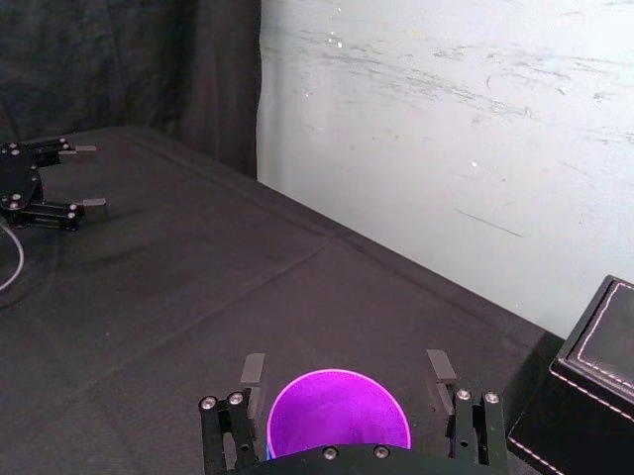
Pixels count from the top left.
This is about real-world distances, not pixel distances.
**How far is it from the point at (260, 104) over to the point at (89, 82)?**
About 37.9cm

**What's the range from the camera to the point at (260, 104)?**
About 97.1cm

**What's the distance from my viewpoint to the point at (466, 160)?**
About 64.7cm

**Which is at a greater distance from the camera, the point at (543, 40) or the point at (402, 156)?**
The point at (402, 156)

